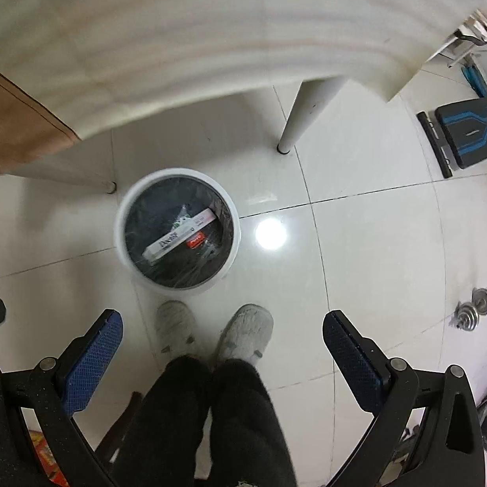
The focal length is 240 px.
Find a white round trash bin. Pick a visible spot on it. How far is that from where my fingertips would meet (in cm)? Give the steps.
Where the fingertips would meet: at (223, 309), depth ≈ 12.9 cm
White round trash bin: at (179, 201), depth ≈ 56.7 cm
Ahead = object depth − fingertip depth = 56.7 − 12.9 = 43.8 cm
Right of the fingertips ≈ -10.1 cm
Down from the fingertips ≈ -13.2 cm
Distance = √(ahead² + right² + down²) = √(43.8² + (-10.1)² + (-13.2)²) = 46.8 cm
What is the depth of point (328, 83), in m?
0.266
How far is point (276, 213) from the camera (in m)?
0.653
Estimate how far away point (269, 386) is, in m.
0.662
